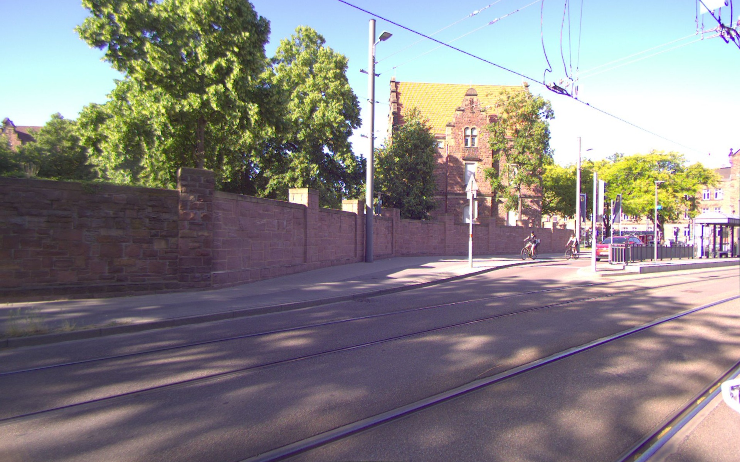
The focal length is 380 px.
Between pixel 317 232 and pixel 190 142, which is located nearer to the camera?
pixel 317 232

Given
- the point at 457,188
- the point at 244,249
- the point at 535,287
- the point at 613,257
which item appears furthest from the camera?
the point at 457,188

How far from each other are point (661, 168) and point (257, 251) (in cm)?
5437

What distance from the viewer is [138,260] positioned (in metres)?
8.37

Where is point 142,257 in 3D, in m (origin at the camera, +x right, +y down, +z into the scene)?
(-5.12, 0.50, 8.41)

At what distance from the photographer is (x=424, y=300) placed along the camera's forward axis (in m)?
8.81

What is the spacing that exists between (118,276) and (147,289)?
622 millimetres

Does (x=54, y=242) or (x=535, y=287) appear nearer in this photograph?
(x=54, y=242)

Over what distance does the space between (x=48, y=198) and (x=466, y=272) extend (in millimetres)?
12493

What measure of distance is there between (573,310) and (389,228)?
1376 centimetres

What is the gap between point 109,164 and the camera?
1455 cm

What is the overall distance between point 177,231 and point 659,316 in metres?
10.2

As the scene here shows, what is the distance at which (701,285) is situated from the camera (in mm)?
11848

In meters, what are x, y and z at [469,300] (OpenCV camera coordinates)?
(2.23, 1.50, 8.80)

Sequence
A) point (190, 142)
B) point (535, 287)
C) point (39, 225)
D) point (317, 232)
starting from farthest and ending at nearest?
point (190, 142) → point (317, 232) → point (535, 287) → point (39, 225)

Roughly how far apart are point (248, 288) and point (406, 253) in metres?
13.9

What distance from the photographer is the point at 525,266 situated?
700 inches

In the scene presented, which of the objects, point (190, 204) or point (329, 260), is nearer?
point (190, 204)

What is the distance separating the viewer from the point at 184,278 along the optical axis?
28.9 ft

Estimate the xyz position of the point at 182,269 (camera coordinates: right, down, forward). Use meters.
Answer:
(-4.38, 0.79, 8.72)

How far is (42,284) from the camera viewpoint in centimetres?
742

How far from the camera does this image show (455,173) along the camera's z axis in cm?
4339

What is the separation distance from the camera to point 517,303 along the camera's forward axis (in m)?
8.51
